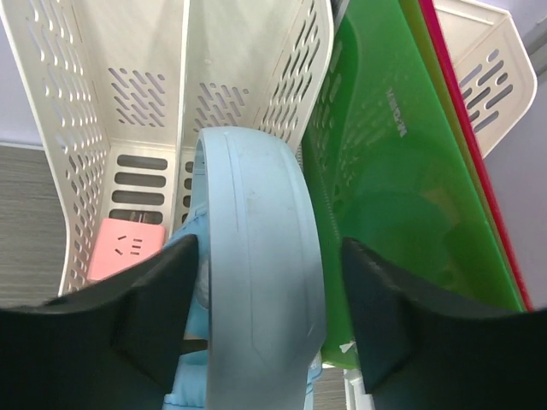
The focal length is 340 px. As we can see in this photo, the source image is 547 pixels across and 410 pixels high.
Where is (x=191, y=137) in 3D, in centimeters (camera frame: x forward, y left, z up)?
(39.7, 9.8, 7.9)

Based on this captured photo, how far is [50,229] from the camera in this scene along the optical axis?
1.167 ft

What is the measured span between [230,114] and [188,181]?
107 millimetres

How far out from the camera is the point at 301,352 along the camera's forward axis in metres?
0.123

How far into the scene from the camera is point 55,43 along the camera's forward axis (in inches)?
8.18

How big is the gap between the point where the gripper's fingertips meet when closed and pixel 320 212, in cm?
11.0

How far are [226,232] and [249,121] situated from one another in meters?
0.271

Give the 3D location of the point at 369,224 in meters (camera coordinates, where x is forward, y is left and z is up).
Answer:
(0.185, -0.052, -0.011)

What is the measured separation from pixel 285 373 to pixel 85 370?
0.244 ft

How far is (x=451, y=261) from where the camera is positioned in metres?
0.123

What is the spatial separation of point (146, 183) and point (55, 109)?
0.629 feet

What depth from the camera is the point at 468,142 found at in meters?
0.114

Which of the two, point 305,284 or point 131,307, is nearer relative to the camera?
point 131,307

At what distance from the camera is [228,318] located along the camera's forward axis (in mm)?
114

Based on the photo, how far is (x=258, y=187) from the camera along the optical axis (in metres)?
0.136

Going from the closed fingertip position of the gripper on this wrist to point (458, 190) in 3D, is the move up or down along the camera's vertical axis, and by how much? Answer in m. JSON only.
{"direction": "up", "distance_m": 0.023}

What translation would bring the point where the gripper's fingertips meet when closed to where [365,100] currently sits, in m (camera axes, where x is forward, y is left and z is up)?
(0.032, -0.052, 0.075)

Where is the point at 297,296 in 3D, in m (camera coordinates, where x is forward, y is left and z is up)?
(0.125, -0.008, -0.035)

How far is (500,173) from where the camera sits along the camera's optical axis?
328 mm

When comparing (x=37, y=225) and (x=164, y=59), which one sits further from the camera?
(x=37, y=225)

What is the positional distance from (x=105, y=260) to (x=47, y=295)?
9.1cm

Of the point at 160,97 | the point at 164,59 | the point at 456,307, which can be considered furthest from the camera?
the point at 160,97

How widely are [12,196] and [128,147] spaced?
0.131m

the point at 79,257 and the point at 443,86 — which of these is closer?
the point at 443,86

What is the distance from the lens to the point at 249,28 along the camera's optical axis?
10.33 inches

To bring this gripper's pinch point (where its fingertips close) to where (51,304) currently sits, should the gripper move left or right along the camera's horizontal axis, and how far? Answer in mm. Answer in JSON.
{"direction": "left", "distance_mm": 47}

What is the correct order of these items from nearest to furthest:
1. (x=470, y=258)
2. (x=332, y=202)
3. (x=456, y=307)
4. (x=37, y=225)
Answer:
(x=456, y=307) < (x=470, y=258) < (x=332, y=202) < (x=37, y=225)
